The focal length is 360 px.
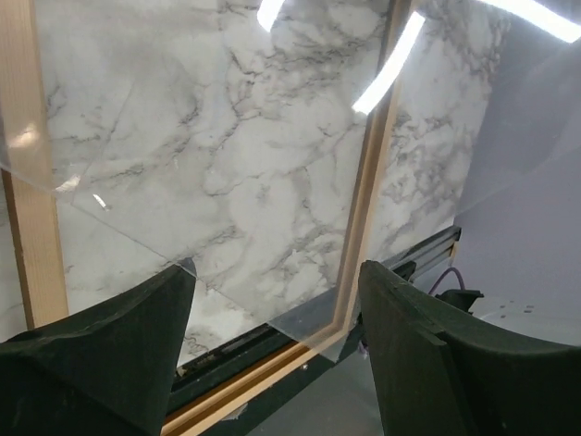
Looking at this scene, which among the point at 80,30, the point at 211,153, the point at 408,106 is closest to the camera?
the point at 80,30

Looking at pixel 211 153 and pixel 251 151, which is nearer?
pixel 211 153

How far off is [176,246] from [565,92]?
674 mm

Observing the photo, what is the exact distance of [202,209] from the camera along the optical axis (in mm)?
267

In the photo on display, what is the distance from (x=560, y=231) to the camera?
25.14 inches

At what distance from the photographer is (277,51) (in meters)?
0.270

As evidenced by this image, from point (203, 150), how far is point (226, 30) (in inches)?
3.09

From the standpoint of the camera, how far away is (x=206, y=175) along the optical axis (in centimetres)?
26.0

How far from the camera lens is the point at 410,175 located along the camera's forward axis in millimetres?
510

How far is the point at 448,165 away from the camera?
610 mm

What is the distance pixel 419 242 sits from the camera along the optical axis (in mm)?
629

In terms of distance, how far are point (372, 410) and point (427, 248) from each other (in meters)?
0.366

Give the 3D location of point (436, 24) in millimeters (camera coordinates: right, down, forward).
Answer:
(173, -229, 427)

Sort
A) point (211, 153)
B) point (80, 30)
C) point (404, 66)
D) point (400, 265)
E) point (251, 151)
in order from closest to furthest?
point (80, 30) → point (211, 153) → point (251, 151) → point (404, 66) → point (400, 265)

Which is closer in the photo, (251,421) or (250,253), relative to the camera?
(250,253)

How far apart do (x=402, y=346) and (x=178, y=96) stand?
0.198 meters

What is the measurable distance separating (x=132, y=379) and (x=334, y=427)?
0.629m

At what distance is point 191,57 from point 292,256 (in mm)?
211

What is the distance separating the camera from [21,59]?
0.152 metres

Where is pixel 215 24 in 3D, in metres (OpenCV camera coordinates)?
(-0.047, -0.121, 0.228)

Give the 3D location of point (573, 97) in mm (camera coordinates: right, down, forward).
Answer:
(466, -198, 588)

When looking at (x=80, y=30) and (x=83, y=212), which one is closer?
(x=80, y=30)

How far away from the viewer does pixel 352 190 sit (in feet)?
1.347
